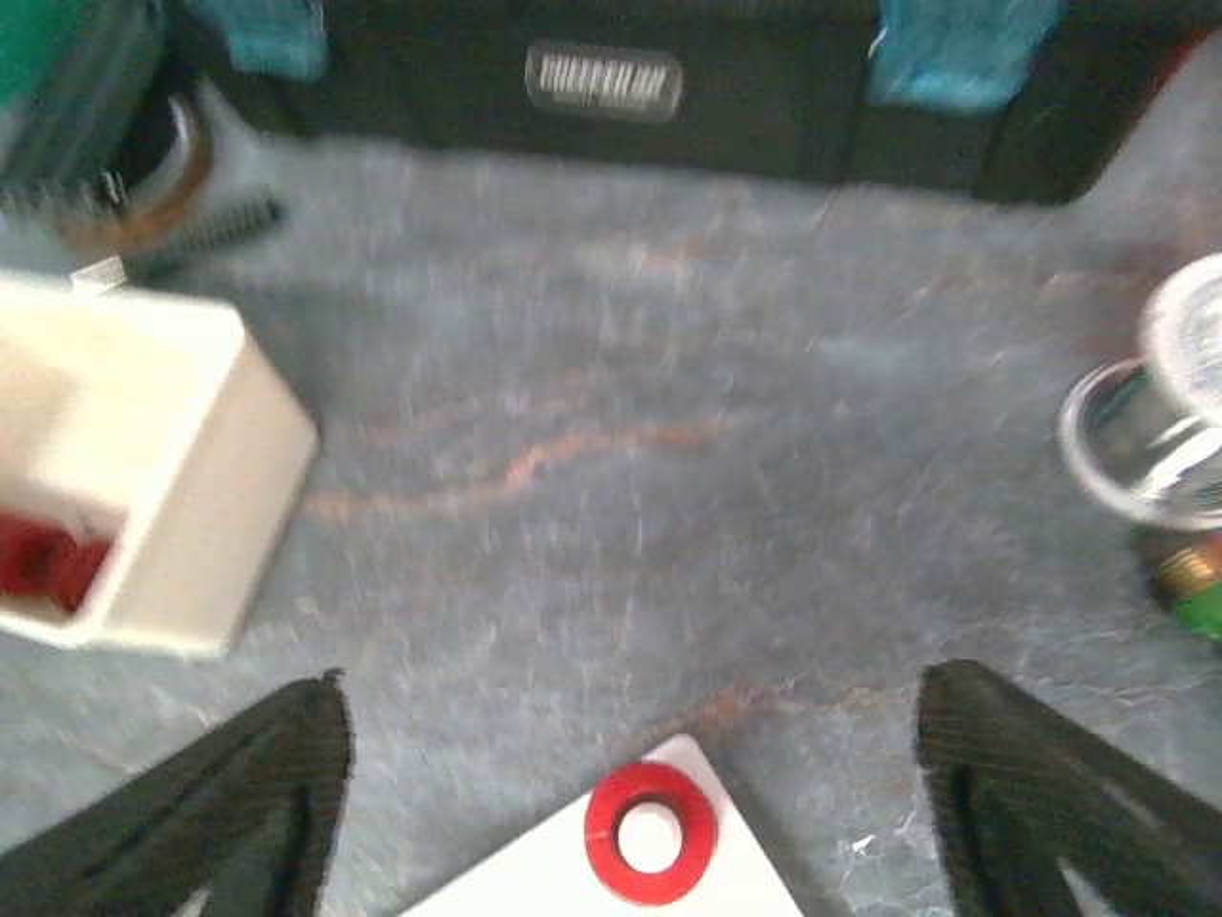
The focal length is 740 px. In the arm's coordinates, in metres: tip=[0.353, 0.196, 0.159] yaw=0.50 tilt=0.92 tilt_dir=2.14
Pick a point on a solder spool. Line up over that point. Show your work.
Solder spool: pixel (1138, 430)
Going straight down, the gripper lands at: (652, 755)
Offset right in the image ~ 0.153 m
Offset up in the image ~ 0.094 m
Image right, in the arm's axes = (cos(yaw), sin(yaw)) = (cos(0.50), sin(0.50)) = (0.878, 0.479)
Image up, in the arm's axes = (-sin(yaw), cos(yaw)) = (-0.479, 0.878)
Move = offset right * image right + offset up * image up = 0.153 * (0.878, 0.479) + 0.094 * (-0.479, 0.878) = (0.089, 0.156) m
Goal = tip + move = (0.353, 0.196) + (0.089, 0.156) = (0.442, 0.352) m
Distance to move = sqrt(0.089**2 + 0.156**2) = 0.180 m
Lined up before the move (within 0.02 m)? 0.180 >= 0.02, so no
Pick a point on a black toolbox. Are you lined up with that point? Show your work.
Black toolbox: pixel (753, 86)
Going straight down, the gripper lands at: (652, 755)
Offset right in the image ~ 0.042 m
Offset up in the image ~ 0.219 m
Image right, in the arm's axes = (cos(yaw), sin(yaw)) = (cos(0.50), sin(0.50)) = (0.878, 0.479)
Image up, in the arm's axes = (-sin(yaw), cos(yaw)) = (-0.479, 0.878)
Move = offset right * image right + offset up * image up = 0.042 * (0.878, 0.479) + 0.219 * (-0.479, 0.878) = (-0.068, 0.212) m
Goal = tip + move = (0.353, 0.196) + (-0.068, 0.212) = (0.285, 0.408) m
Distance to move = sqrt((-0.068)**2 + 0.212**2) = 0.223 m
Lined up (within 0.02 m)? 0.223 >= 0.02, so no
